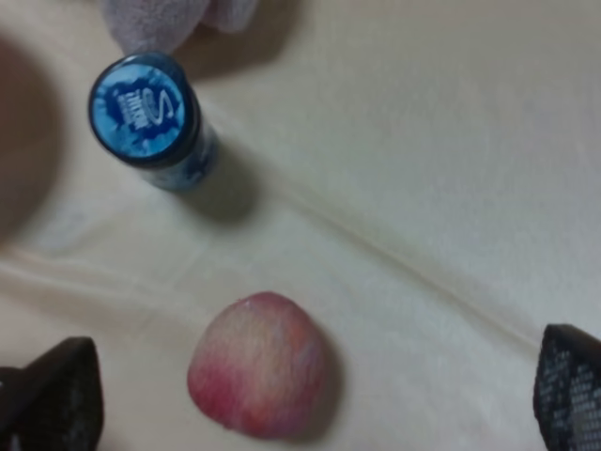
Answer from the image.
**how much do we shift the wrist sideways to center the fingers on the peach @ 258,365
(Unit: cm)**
2.3 cm left.

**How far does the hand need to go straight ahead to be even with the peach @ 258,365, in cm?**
12.1 cm.

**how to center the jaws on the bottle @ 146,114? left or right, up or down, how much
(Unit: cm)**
7.1 cm left, 2.5 cm up.

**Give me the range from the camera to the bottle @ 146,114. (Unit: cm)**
25.2 cm.

